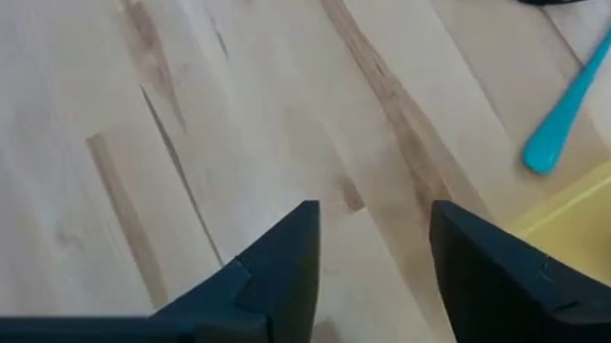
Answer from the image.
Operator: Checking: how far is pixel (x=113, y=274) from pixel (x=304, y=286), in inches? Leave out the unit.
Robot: 8.8
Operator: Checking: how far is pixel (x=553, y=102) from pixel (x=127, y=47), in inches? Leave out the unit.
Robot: 9.9
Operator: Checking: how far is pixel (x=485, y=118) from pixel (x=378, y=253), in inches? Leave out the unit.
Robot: 3.7
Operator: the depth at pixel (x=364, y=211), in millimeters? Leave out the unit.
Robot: 250
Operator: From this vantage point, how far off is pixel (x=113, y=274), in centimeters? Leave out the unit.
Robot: 27.0
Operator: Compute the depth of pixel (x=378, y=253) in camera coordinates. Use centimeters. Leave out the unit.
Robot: 24.7
